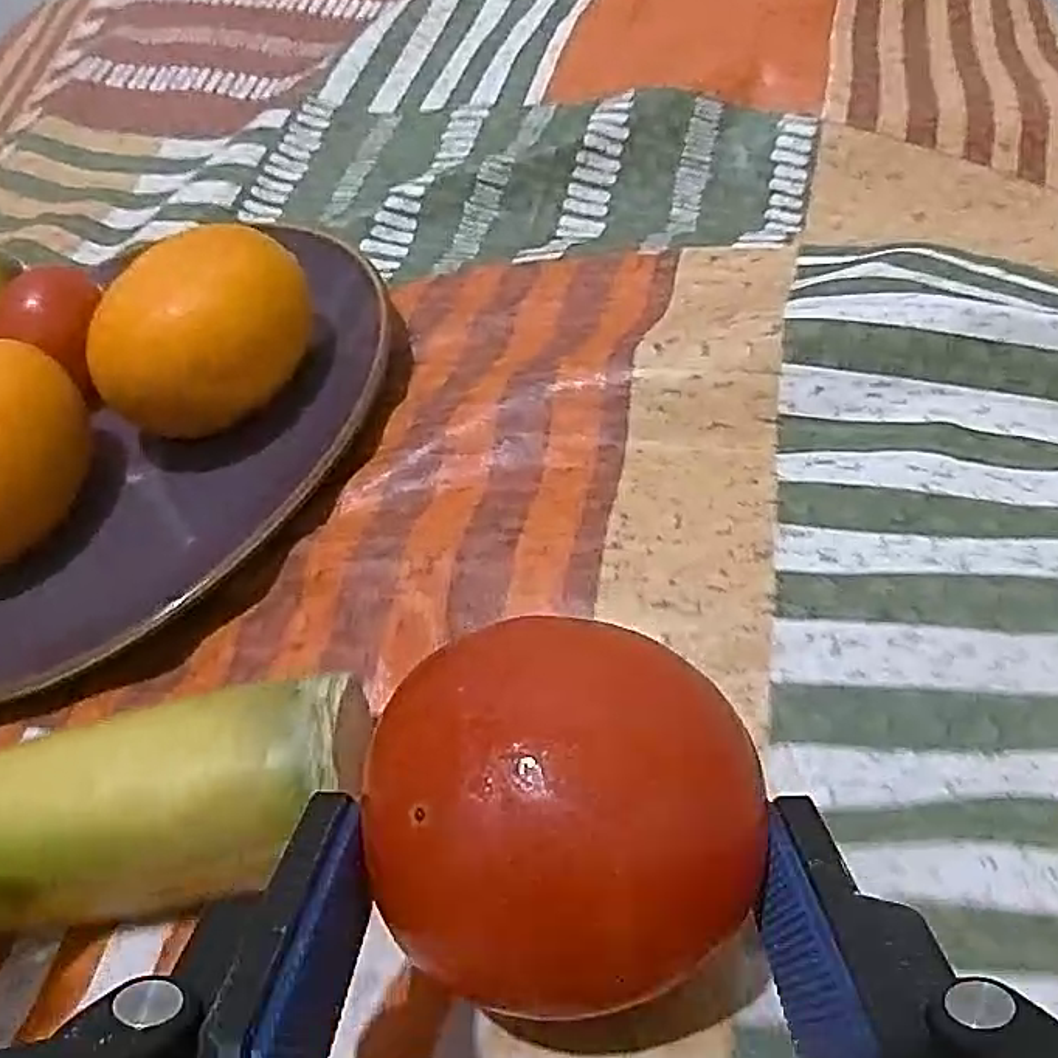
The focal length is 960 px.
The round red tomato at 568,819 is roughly 4.7 cm across.
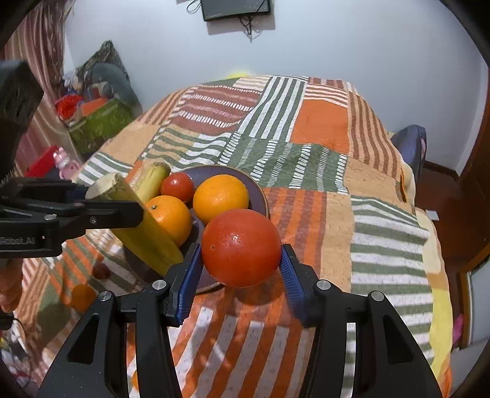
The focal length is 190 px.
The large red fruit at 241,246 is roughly 4.6 cm across.
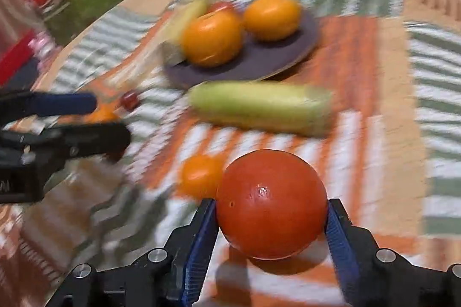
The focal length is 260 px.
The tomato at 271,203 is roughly 4.6 cm across.
